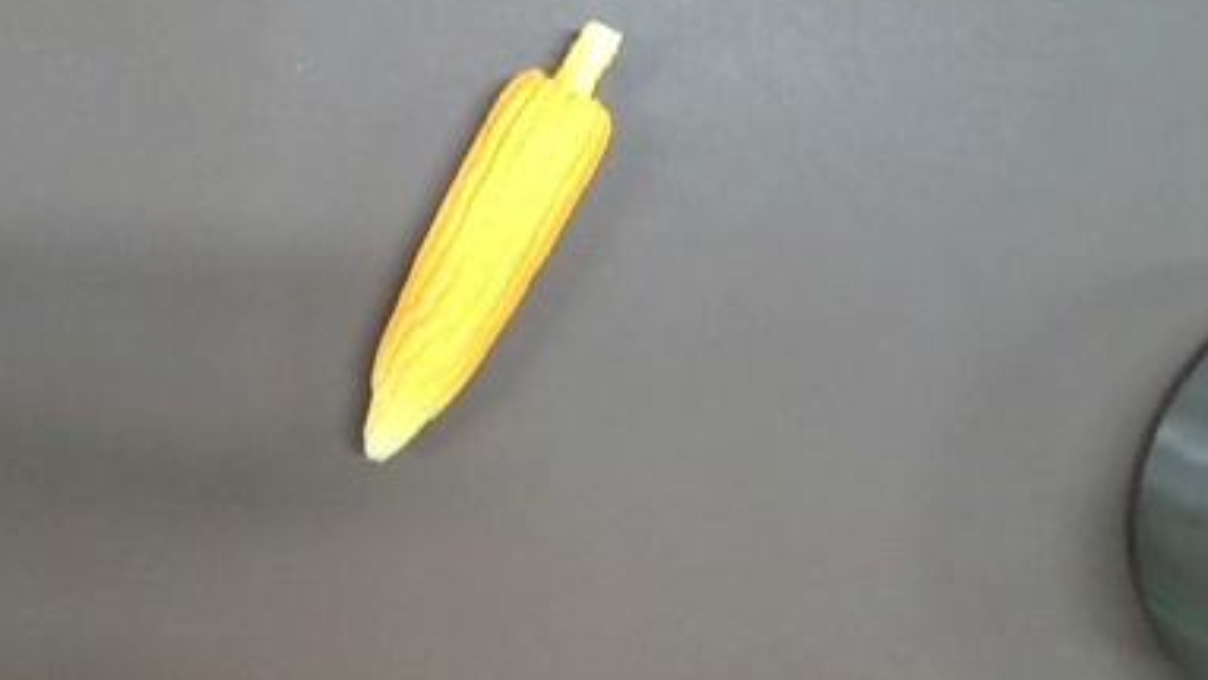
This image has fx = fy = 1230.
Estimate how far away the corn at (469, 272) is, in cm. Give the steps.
Physical size ≈ 21.1 cm
Edge pixels: (368, 457), (604, 27)
Apparent size = √((604 − 368)² + (457 − 27)²) = 491 px
Distance = focal length × physical size / apparent size = 1230 × 21.1 / 491 = 52.9 cm
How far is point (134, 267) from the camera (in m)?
0.554
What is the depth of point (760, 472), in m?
0.570
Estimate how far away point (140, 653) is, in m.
0.590
